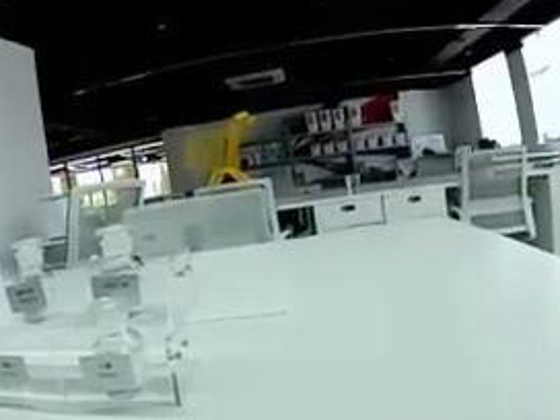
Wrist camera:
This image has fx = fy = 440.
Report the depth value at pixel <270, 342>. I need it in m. Somewhere near 0.472 meters.
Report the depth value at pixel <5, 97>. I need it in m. Roughly 2.988 meters.
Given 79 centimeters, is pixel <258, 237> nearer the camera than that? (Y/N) N
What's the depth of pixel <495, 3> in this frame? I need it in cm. The camera is 447.3 centimeters from pixel <495, 3>.
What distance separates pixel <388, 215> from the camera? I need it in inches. That's 98.1 inches.
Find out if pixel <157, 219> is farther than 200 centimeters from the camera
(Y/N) N
